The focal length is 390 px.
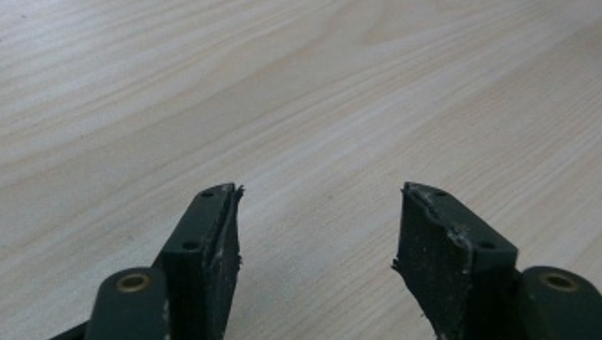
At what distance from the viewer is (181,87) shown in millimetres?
167

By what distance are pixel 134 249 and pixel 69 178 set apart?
3.7cm

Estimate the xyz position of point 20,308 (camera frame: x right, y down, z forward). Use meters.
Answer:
(-0.088, 0.043, 0.117)

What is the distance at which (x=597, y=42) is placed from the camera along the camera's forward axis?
23.2 cm

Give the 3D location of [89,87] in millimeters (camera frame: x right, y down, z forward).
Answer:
(-87, -34, 159)

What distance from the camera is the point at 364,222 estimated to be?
0.500 ft

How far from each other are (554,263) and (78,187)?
0.186 meters

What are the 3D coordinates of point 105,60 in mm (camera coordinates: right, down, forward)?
(-84, -47, 167)

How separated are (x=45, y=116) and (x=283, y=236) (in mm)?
104

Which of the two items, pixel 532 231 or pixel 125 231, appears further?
pixel 532 231

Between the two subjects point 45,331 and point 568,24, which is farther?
point 568,24

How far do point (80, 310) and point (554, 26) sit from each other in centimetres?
27.6

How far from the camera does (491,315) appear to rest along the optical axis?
0.071 metres

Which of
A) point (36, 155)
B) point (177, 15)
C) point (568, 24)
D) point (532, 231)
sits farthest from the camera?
point (568, 24)

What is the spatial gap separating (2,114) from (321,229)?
13.0 cm

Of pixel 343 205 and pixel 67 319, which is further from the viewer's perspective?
pixel 343 205

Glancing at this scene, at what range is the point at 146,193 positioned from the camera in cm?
14.2

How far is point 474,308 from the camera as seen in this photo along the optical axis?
0.071 m

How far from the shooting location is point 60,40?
0.550 ft

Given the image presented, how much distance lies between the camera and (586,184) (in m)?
0.181

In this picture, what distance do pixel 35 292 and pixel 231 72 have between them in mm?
113

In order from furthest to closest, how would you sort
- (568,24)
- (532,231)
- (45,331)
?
(568,24)
(532,231)
(45,331)

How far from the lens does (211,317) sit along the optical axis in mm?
70
